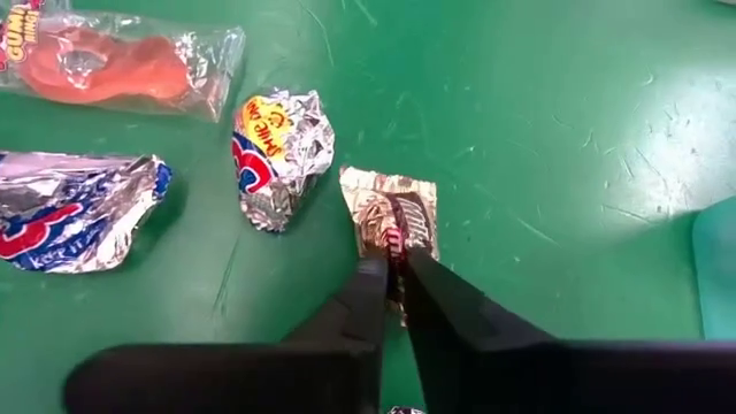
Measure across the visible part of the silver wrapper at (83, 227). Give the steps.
True size ≈ 2.9 cm
Endpoints: (82, 272), (85, 155)
Size in pixels = √((85 − 82)² + (272 − 155)²) = 117 px
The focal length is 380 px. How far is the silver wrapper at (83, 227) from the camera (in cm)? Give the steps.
Depth = focal length × true size ÷ size in pixels = 380 × 2.9 ÷ 117 = 9.4 cm
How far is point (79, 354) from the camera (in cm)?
9.1
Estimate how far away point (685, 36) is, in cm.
18.4
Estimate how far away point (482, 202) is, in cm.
13.1
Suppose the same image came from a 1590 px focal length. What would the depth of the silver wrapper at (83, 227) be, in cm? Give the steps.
Depth = focal length × true size ÷ size in pixels = 1590 × 2.9 ÷ 117 = 39.4 cm
